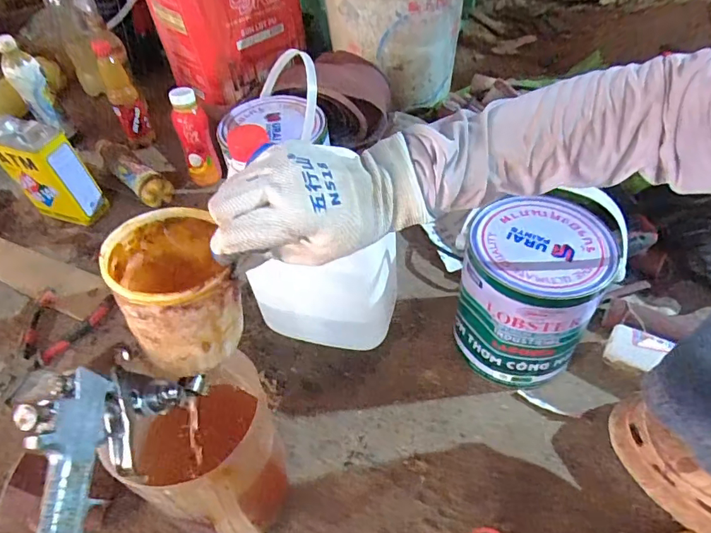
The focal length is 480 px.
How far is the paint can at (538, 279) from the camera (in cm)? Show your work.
Edges: (538, 195), (538, 385)
Real size ≈ 23.7 cm
Size in the image = 385 − 195 = 190 px
Depth = focal length × real size ÷ size in the image = 480 × 23.7 ÷ 190 = 59.9 cm
